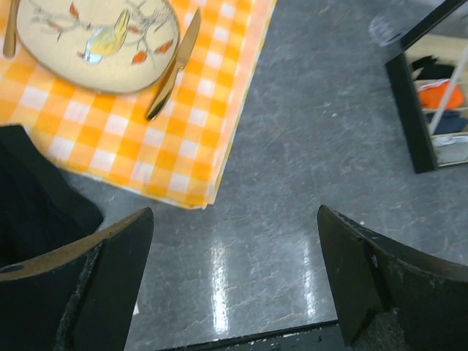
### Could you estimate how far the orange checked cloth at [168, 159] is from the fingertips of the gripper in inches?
10.6 inches.

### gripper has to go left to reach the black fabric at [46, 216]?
Yes.

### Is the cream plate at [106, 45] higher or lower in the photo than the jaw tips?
Higher.

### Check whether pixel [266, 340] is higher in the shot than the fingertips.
No.

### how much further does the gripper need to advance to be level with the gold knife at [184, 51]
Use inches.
13.7 inches.

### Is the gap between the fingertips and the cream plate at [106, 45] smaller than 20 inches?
Yes.

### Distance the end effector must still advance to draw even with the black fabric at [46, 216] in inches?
3.0 inches.

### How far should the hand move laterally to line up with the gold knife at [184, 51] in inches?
Left by 3.1 inches.

